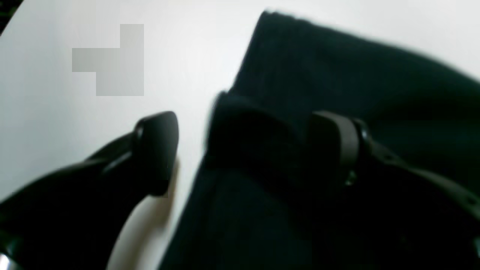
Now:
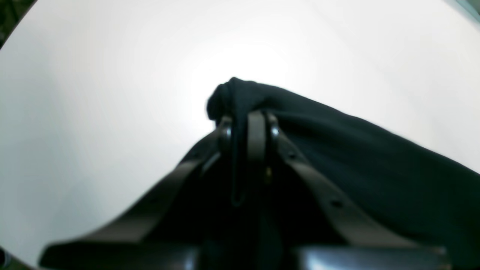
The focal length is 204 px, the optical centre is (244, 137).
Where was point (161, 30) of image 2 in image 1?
out of view
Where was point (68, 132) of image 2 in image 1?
[77, 105]
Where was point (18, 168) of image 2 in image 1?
[21, 149]
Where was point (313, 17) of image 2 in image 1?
out of view
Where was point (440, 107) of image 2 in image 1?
out of view
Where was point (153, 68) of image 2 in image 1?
[184, 16]
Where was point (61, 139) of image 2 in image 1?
[70, 113]
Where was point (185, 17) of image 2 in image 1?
out of view
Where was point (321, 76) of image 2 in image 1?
[452, 11]
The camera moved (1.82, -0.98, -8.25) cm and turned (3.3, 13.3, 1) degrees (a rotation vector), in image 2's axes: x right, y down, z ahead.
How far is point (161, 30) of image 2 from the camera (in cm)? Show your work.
Same point in image 1: out of view, so can't triangulate
Depth: about 26.8 cm
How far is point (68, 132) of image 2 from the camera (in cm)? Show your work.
Same point in image 1: (77, 105)
Lens distortion: small
With the camera's turn undone = (77, 105) rotated by (-3.3, -13.3, -1) degrees = (-21, 114)
Parallax in x = -21 - 68 = -89 px
Pixels from centre = -21 - 244 = -265 px
Depth = (focal length * move right - pixels from centre * move ahead) / parallax = (204 * 1.82 - (-265) * (-8.25)) / (-89) = (371.28 - 2186.25) / (-89) = -1814.97 / (-89) = 20.4 cm
